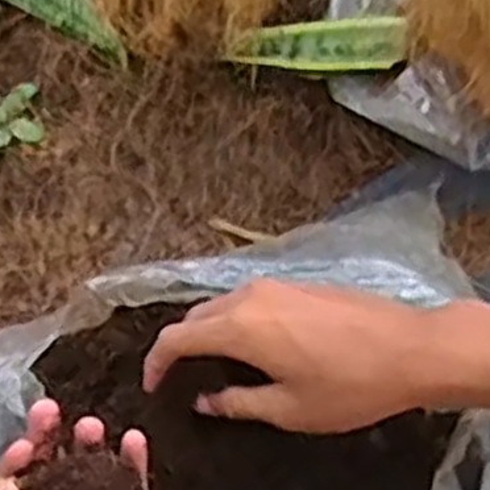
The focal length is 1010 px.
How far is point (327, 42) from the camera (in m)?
0.646
